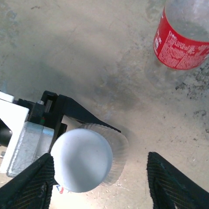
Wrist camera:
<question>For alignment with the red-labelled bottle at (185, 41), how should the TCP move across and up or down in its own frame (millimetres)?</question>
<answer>78 mm right, 51 mm up</answer>
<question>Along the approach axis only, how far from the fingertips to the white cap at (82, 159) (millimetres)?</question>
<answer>approx. 9 mm</answer>
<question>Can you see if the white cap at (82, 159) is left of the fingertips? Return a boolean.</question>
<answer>true</answer>
